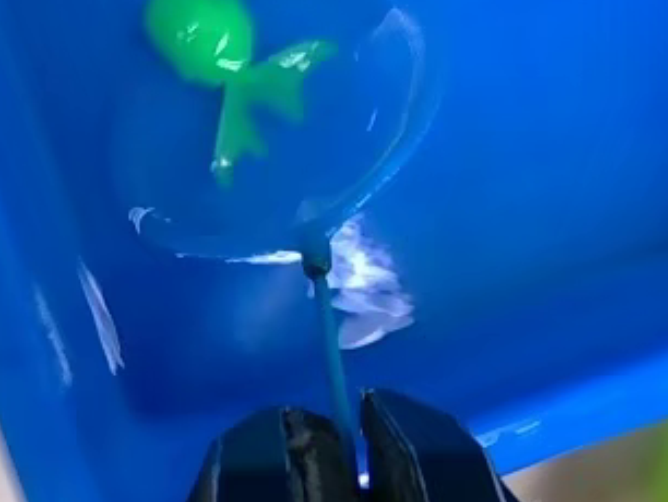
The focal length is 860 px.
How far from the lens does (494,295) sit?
194mm

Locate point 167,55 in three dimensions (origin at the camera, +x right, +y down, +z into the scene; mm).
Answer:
(-33, -38, 170)

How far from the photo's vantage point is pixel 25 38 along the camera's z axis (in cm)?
16.7

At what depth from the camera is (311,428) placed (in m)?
0.083

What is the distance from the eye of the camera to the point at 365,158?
182mm

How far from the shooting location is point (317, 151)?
0.179m

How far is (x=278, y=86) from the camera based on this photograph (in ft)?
0.585

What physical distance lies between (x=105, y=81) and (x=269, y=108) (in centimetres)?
3.3

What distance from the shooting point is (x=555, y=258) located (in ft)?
0.665

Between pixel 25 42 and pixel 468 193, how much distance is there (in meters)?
0.099

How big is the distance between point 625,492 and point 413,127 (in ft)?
0.346

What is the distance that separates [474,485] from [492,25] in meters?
0.149

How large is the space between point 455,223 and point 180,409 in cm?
7.4

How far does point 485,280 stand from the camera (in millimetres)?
195

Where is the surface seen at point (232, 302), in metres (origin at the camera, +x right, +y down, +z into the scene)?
(-0.021, 0.010, 0.170)

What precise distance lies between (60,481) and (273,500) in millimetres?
72

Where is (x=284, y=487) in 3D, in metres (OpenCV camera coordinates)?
(-0.004, 0.020, 0.070)

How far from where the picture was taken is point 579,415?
0.144 meters
